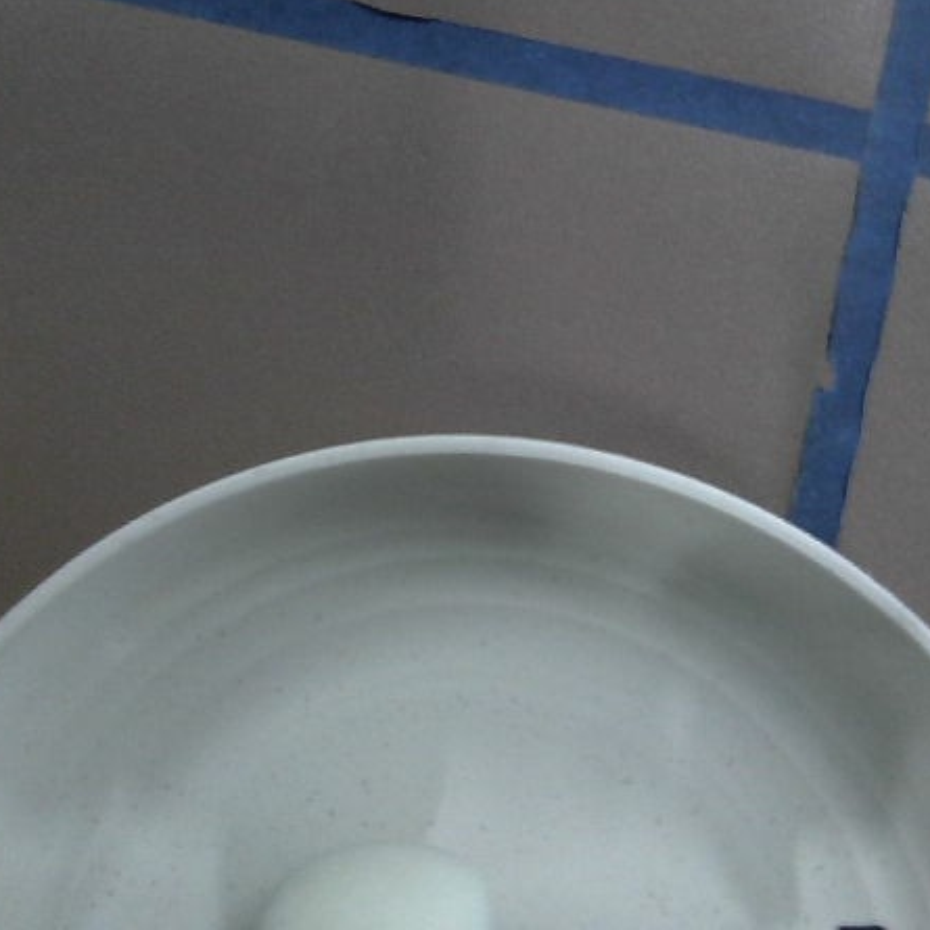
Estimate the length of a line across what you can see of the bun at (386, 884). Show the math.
Real size ≈ 3.5 cm
Edge pixels: (283, 884), (487, 884)
Size in pixels = 487 − 283 = 204 px
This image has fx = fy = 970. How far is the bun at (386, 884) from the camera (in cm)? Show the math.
Distance from the camera = focal length × real size / size in pixels = 970 × 3.5 / 204 = 16.6 cm
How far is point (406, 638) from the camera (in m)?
0.169
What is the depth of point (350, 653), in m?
0.169
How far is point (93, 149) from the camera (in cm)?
18.2
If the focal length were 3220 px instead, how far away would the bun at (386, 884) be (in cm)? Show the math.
Distance from the camera = focal length × real size / size in pixels = 3220 × 3.5 / 204 = 55.2 cm
